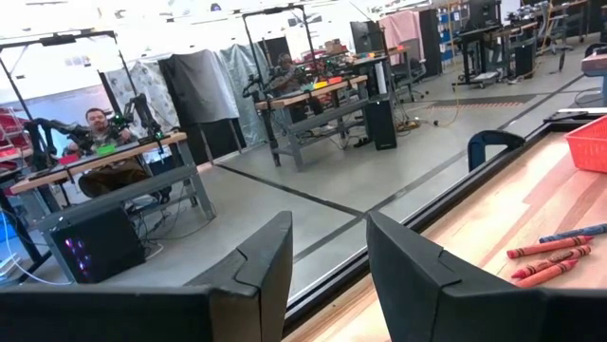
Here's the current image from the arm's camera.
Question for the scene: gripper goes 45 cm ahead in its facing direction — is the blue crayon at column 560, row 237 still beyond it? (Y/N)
N
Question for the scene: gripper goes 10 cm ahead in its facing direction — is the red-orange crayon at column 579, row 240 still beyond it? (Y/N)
Y
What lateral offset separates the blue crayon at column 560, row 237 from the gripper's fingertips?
right 27.9 cm
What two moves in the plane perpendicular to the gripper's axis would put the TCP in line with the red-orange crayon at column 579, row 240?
right 28.9 cm, down 12.7 cm
